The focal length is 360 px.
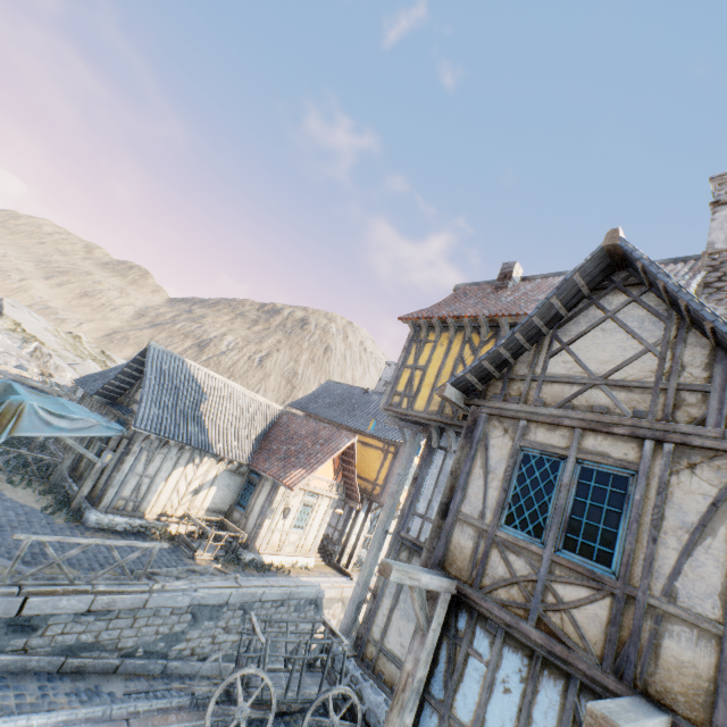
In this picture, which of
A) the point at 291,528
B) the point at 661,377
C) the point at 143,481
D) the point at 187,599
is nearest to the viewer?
the point at 661,377

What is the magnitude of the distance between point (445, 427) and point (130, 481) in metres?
11.4

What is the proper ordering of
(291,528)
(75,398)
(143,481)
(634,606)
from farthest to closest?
(75,398) > (291,528) > (143,481) > (634,606)

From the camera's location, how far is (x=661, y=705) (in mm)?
3652

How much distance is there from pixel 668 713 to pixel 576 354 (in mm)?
4376

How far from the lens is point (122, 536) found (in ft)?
40.2

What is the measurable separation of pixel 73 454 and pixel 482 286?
55.9ft

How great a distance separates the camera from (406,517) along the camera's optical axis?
9461mm

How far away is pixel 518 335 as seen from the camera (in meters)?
6.45

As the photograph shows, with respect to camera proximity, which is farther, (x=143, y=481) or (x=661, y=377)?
(x=143, y=481)

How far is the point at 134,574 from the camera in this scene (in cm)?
1021

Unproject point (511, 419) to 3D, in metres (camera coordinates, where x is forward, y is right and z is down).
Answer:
(6.30, 2.57, 0.97)

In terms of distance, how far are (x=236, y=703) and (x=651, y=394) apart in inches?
338

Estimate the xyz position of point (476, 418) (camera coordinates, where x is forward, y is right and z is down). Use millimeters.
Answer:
(6832, 2124, 1035)

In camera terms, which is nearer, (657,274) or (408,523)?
(657,274)

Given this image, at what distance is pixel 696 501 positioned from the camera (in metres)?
4.17

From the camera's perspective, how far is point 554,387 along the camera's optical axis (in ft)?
19.8

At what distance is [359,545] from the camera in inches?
746

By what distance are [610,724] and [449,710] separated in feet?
10.5

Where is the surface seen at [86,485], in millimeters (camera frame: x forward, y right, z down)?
(12516, -9524, 4204)

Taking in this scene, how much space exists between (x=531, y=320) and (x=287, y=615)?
46.5ft

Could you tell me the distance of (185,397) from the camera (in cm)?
1509
